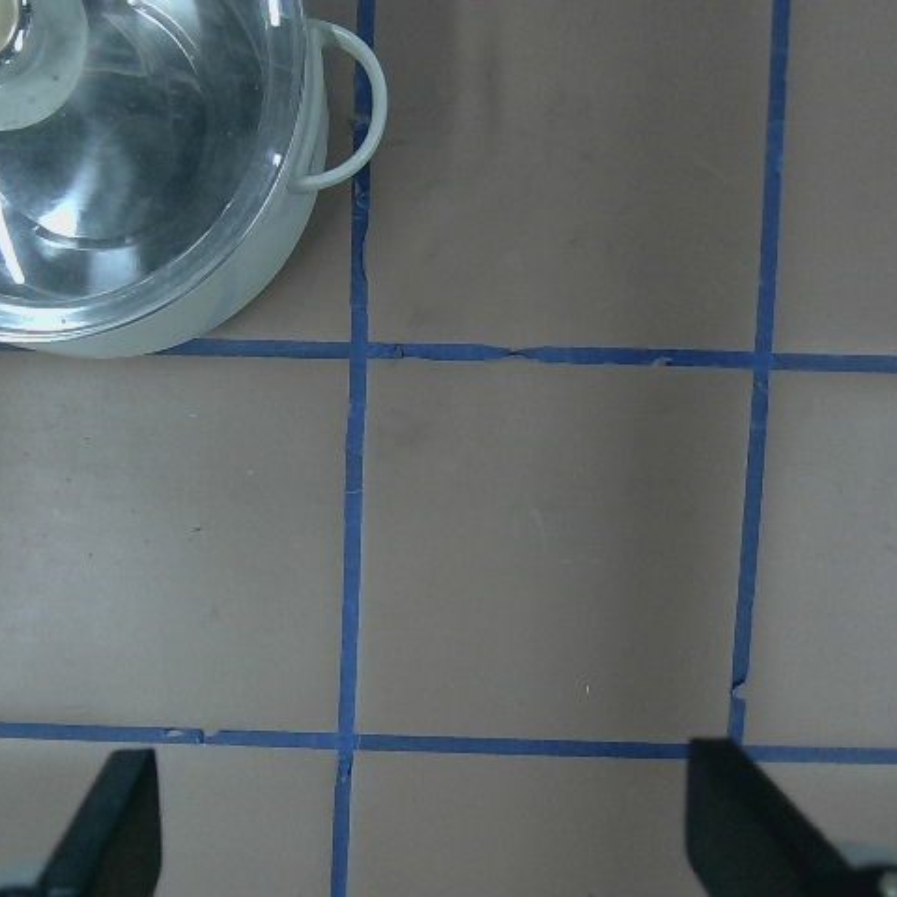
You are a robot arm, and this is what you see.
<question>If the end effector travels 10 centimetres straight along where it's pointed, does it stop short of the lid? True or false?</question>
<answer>True.</answer>
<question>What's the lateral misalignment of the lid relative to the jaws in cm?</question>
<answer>Left by 16.9 centimetres.</answer>
